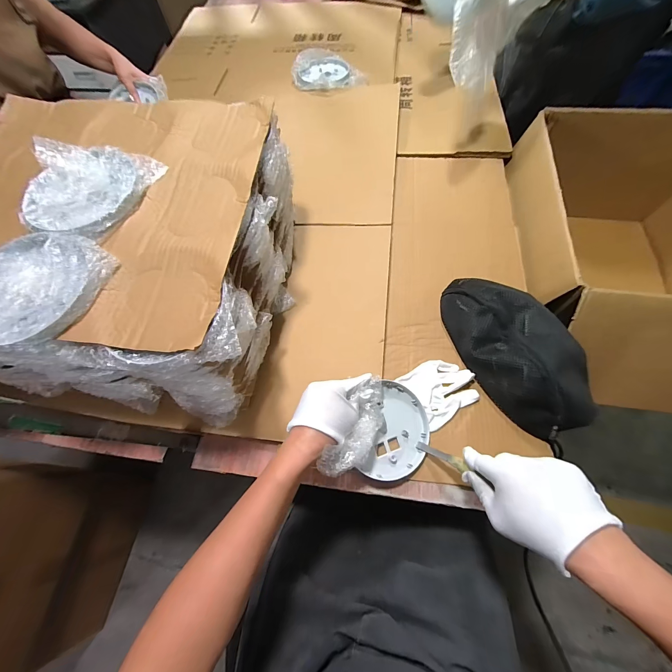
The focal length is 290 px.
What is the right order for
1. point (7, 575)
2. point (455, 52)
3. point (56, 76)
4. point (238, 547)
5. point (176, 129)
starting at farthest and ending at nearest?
point (56, 76) → point (7, 575) → point (455, 52) → point (176, 129) → point (238, 547)

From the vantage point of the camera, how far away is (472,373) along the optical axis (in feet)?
1.513

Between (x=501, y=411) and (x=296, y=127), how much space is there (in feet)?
2.480

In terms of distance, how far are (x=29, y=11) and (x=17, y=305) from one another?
813 millimetres

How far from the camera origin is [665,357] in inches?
18.29

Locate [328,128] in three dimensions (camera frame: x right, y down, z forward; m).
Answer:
(-0.019, -0.495, 0.702)

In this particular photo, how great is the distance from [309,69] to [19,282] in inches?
33.69

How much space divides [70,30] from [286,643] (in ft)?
4.278

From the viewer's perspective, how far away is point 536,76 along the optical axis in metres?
0.681

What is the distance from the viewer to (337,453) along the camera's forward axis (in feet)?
1.181

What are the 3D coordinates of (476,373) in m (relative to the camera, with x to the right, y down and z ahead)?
(0.226, 0.060, 0.471)

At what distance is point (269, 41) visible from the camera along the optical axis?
0.896 m

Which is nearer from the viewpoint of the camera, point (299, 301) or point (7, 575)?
point (299, 301)

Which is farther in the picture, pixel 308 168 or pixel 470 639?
pixel 308 168

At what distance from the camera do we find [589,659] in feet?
2.605

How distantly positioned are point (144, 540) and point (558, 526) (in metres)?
1.192

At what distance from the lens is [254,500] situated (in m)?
0.321

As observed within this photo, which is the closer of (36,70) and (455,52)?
(455,52)

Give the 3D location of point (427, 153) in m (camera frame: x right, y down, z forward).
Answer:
(0.212, -0.424, 0.684)

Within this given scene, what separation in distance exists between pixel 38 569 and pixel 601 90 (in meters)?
1.635

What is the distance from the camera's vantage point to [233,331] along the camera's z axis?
30.1 cm

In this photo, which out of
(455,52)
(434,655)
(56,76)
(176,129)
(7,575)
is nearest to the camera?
(434,655)

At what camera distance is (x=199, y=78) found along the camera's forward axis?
2.696 feet
